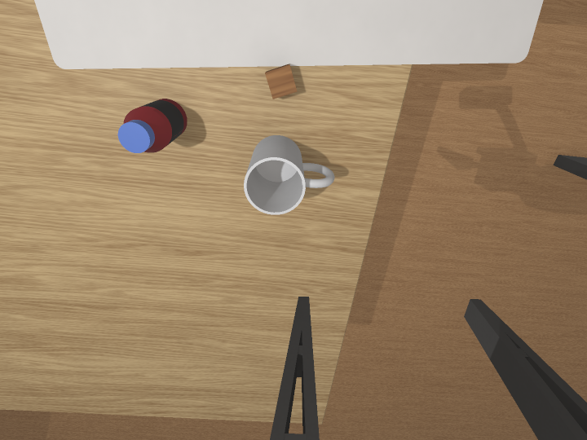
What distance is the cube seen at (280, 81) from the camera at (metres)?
0.359 metres
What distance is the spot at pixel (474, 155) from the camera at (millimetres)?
1256 millimetres
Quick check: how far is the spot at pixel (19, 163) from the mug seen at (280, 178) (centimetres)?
34.3 centimetres
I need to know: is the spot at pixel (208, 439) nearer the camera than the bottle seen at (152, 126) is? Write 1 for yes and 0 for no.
0
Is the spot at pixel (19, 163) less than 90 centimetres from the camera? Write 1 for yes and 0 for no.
1
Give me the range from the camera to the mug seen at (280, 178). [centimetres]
43.8 centimetres
